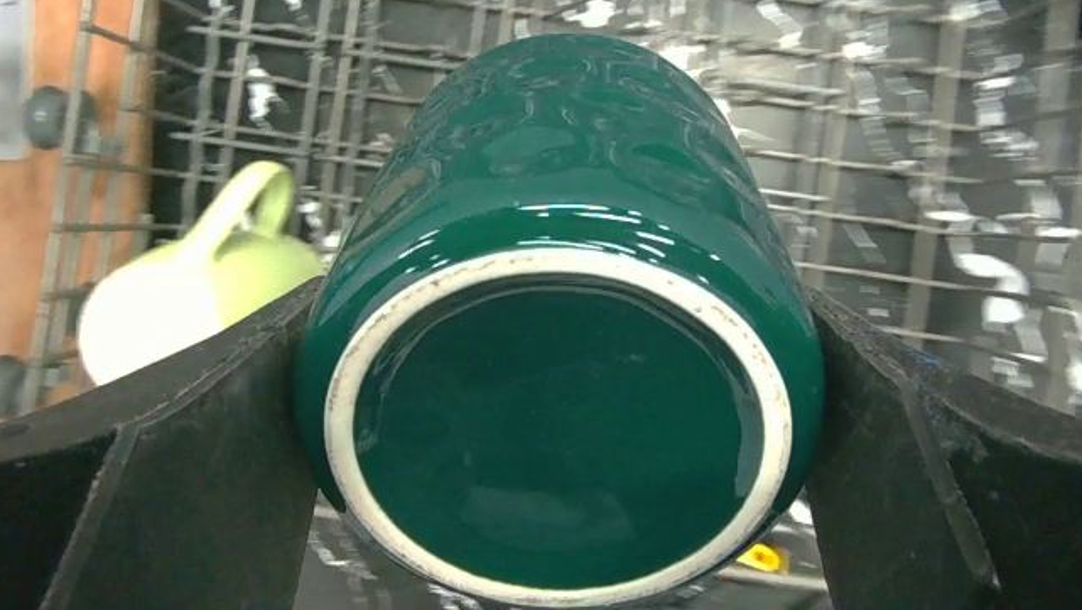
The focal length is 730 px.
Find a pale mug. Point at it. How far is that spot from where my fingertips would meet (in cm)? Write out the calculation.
Where the fingertips would meet: at (564, 299), depth ≈ 14.9 cm
Pale mug: at (186, 289), depth ≈ 28.6 cm
Ahead = object depth - fingertip depth = 28.6 - 14.9 = 13.7 cm
Right of the fingertips ≈ -15.1 cm
Down from the fingertips ≈ 1.3 cm
Distance = √(ahead² + right² + down²) = √(13.7² + (-15.1)² + 1.3²) = 20.4 cm
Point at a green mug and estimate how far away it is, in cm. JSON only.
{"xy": [583, 154], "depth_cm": 10.8}
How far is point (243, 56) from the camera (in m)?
0.397
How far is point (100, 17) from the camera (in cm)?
38.9
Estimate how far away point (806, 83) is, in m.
0.400
